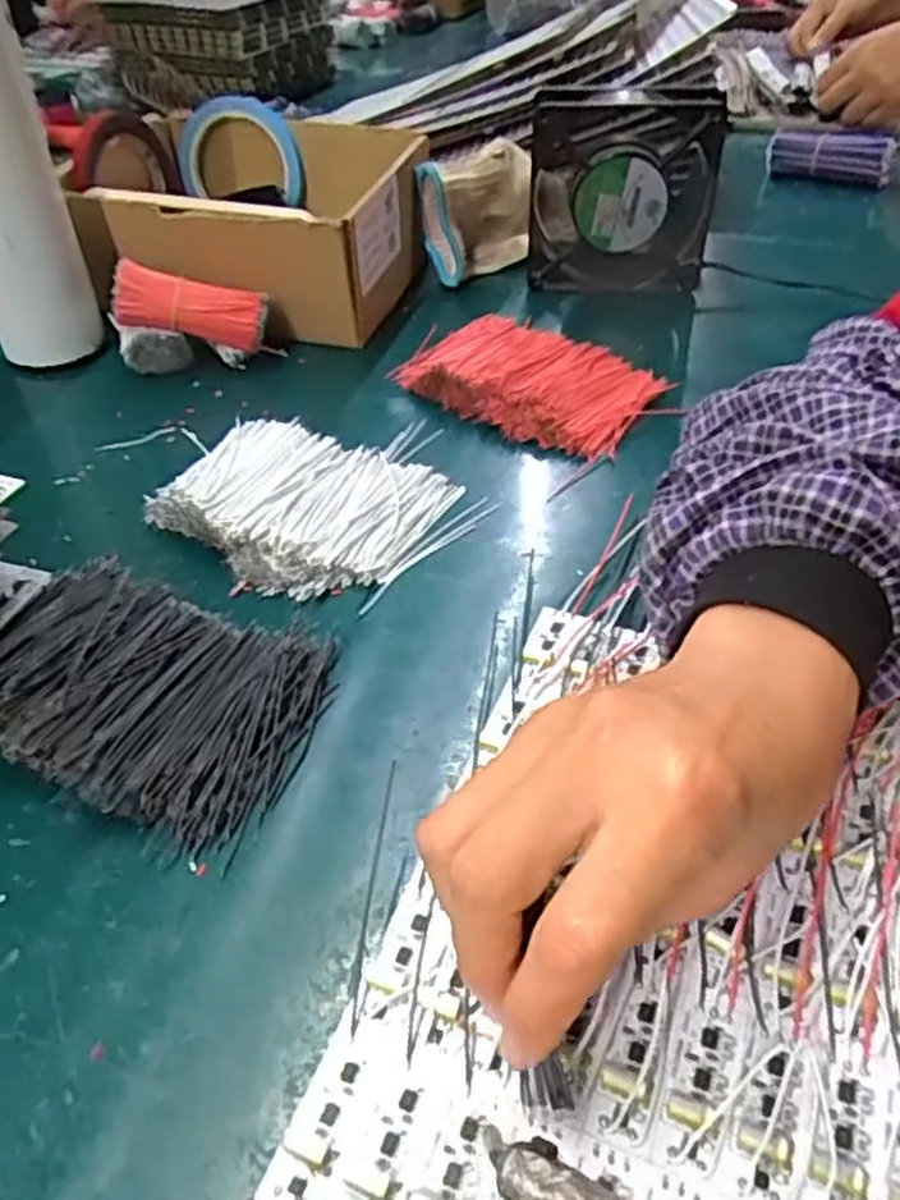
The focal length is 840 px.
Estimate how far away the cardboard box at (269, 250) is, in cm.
59.0
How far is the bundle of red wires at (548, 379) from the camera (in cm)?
49.9
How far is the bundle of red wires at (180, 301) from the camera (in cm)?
50.8
